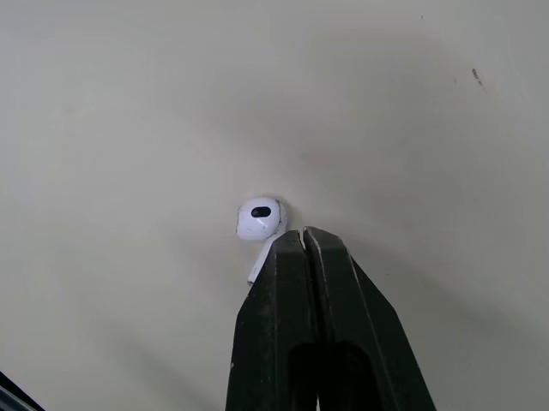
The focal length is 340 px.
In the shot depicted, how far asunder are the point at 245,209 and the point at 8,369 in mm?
135

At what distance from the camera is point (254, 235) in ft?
0.387

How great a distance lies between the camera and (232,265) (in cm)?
12.7

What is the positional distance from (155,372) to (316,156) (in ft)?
0.364

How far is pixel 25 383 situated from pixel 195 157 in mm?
131

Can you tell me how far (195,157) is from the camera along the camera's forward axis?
12.4 centimetres

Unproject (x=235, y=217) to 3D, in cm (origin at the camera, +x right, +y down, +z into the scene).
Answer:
(-1.5, 0.5, 12.5)

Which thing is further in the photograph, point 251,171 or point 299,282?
point 251,171

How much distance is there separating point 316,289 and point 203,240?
0.226 feet

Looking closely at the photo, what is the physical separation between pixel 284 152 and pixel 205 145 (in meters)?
0.029

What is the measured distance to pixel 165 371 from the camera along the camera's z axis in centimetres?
13.7

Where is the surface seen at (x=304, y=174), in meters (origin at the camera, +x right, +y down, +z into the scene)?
(0.011, -0.011, 0.122)

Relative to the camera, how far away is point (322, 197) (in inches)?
4.82

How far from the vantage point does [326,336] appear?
2.36 inches

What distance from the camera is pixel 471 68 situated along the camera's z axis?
0.375 feet

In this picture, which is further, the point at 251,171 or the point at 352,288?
the point at 251,171

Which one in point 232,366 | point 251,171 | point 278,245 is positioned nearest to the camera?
point 232,366

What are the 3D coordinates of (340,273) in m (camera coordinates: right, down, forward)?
(0.013, 0.014, 0.069)

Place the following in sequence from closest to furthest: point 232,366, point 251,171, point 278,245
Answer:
point 232,366 → point 278,245 → point 251,171

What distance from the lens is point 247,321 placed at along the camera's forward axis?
0.062 meters

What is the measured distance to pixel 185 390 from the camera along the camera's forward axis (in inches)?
5.40

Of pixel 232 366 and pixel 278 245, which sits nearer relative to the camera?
pixel 232 366
